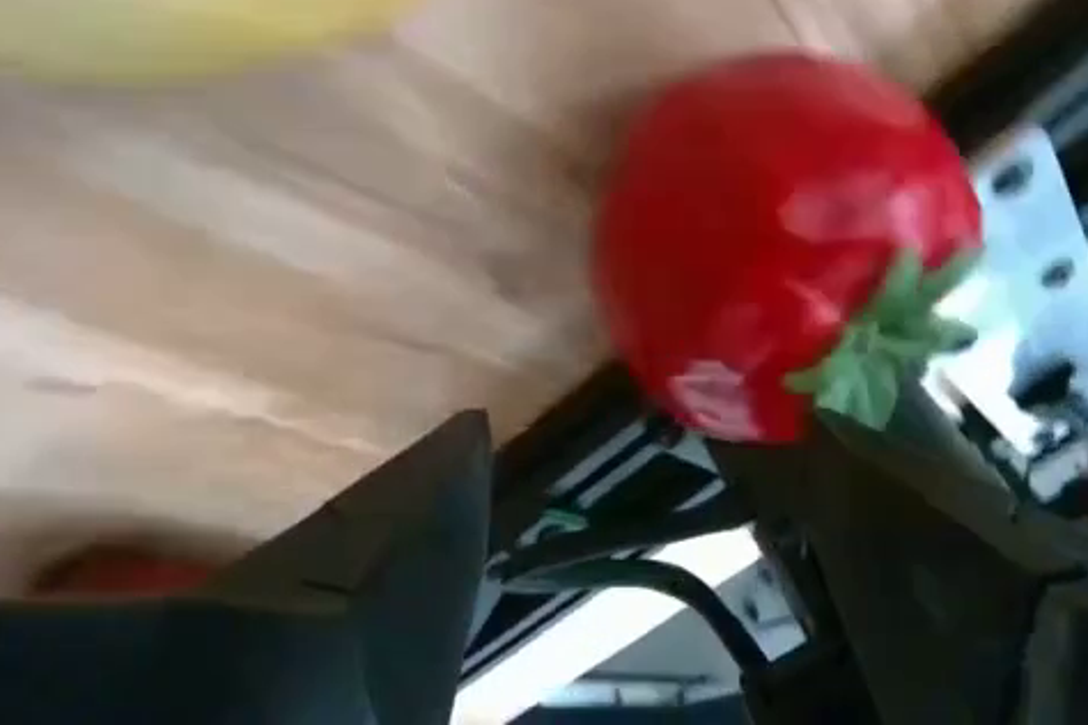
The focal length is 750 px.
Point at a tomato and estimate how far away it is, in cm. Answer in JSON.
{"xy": [790, 219], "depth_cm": 11.2}
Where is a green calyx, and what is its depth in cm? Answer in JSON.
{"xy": [898, 333], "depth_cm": 12.1}
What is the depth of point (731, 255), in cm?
11.5
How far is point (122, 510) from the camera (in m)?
0.180
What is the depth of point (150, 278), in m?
0.139
